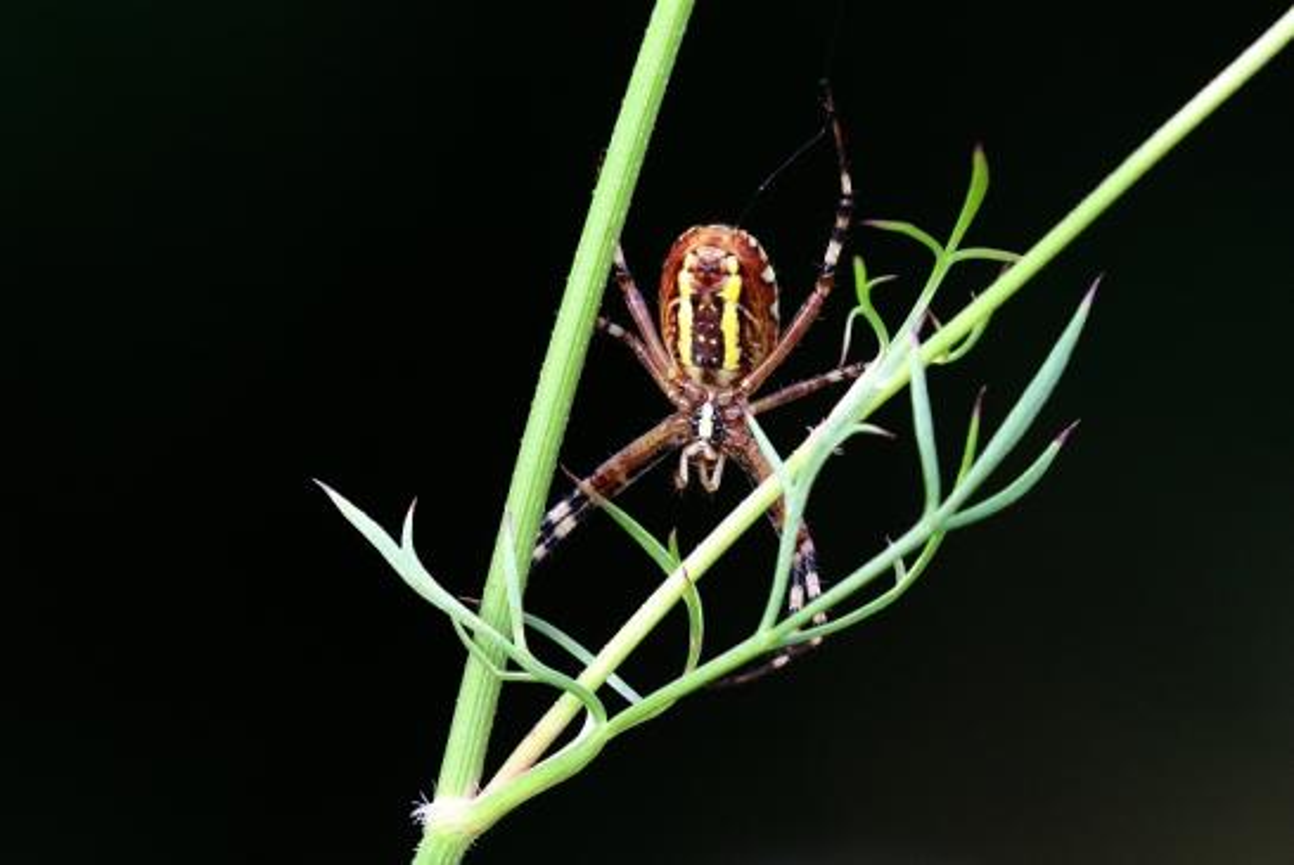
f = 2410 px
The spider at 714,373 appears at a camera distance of 15.8 centimeters.
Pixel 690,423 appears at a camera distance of 16.9 centimeters.
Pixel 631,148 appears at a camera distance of 10.9 centimeters.
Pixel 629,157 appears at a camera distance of 10.9 centimeters.
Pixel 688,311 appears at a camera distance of 15.0 centimeters.
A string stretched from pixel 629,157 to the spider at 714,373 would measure 5.0 centimeters.
